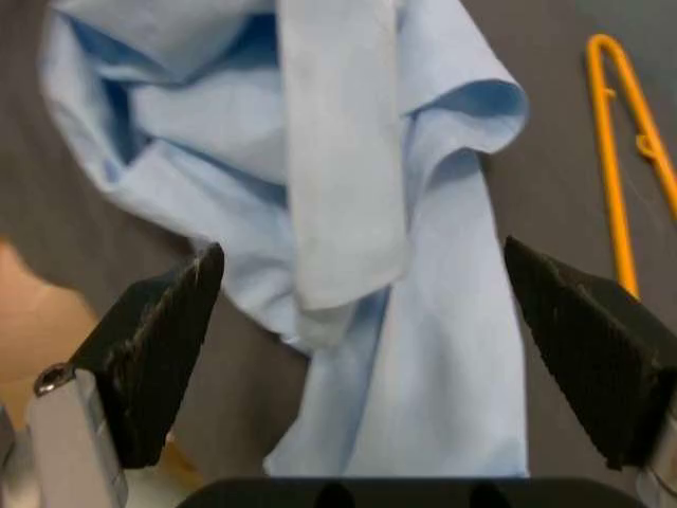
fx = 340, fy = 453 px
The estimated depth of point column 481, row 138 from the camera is 22.2 centimetres.
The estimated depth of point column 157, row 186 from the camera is 19.0 centimetres.
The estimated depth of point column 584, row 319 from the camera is 8.4 centimetres.
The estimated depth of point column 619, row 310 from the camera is 8.0 centimetres.
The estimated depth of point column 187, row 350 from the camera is 9.5 centimetres.
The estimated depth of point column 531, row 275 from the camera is 10.4 centimetres.
